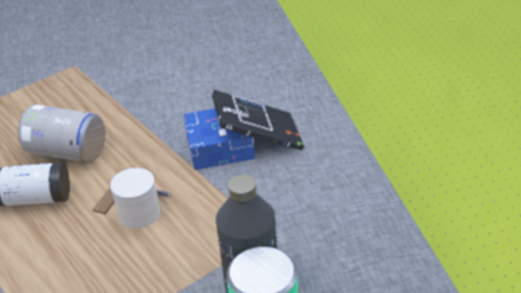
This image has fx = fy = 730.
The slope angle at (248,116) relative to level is 31 degrees.
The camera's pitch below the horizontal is 39 degrees.
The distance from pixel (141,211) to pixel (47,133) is 0.208 m.
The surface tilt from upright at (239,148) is 0 degrees.
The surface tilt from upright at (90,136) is 1 degree.
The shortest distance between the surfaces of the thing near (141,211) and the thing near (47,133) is 0.099 m.
